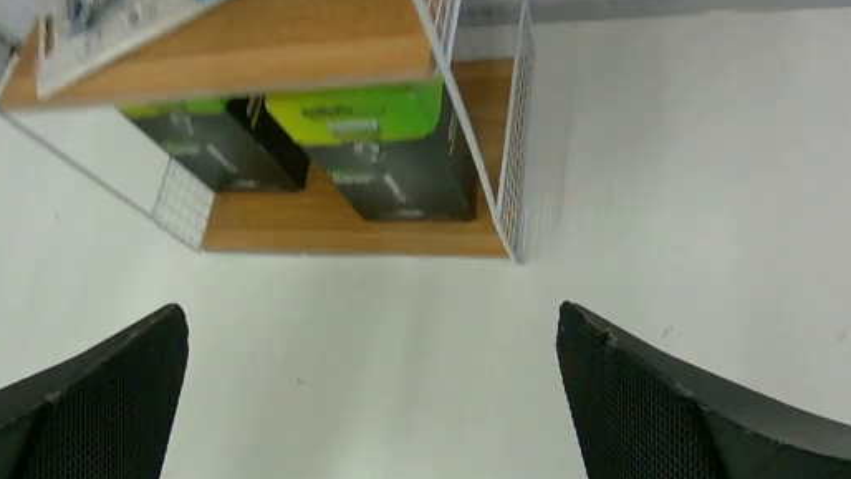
> Euclidean distance, fingertips → the wooden board at (x=333, y=24)? Report lengths in cm.
From the end effector fingertips to the wooden board at (x=333, y=24) it is 21.9 cm.
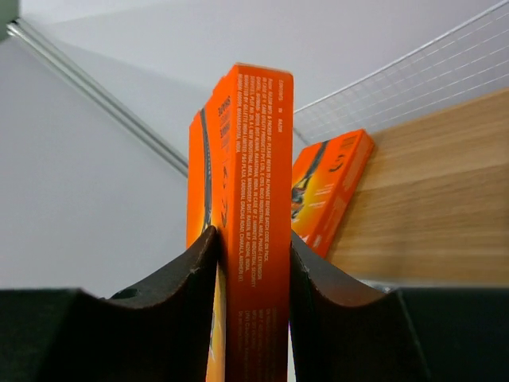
> Euclidean distance, fingertips → the orange pack at (x=239, y=179)? Report lengths in cm.
From the end effector fingertips to the orange pack at (x=239, y=179) it is 4.7 cm.
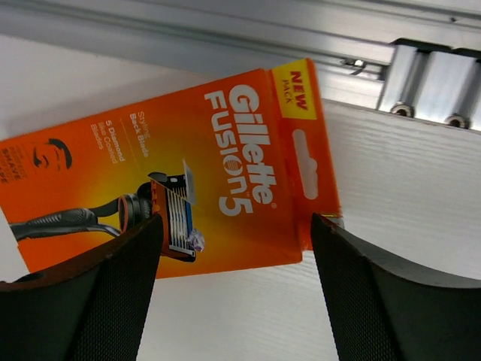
> Euclidean distance, fingertips → the orange pack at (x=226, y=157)? Report lengths in cm.
From the end effector fingertips to the orange pack it is 3.3 cm.
